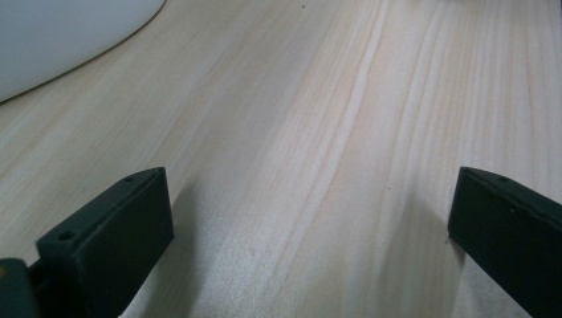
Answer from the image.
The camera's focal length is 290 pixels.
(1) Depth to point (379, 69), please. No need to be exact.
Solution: approx. 13 cm
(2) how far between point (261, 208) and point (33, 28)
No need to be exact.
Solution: approx. 11 cm
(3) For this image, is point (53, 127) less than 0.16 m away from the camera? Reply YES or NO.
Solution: YES
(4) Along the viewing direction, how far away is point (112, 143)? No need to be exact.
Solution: approx. 11 cm
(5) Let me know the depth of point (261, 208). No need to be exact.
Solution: approx. 10 cm
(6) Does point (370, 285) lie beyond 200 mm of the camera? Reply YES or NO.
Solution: NO
